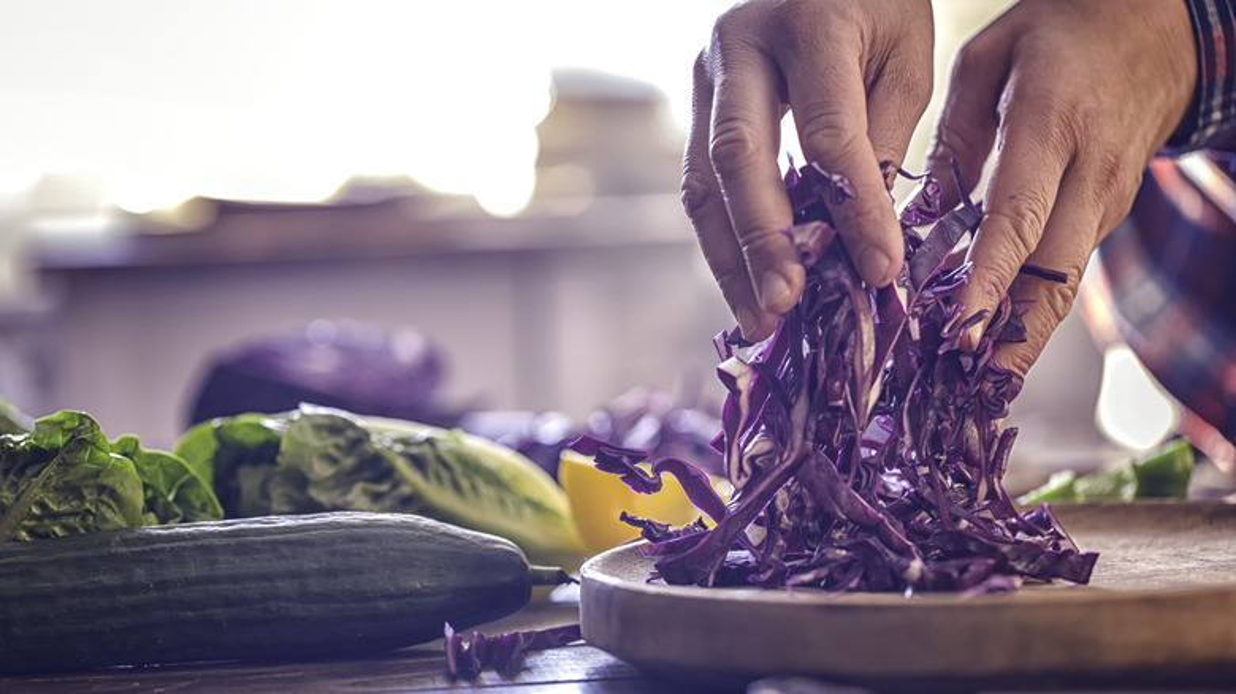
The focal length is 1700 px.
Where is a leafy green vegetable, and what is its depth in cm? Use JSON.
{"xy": [382, 474], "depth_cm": 78.4}
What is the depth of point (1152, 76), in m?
0.73
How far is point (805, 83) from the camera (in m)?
0.62
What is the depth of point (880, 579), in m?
0.57
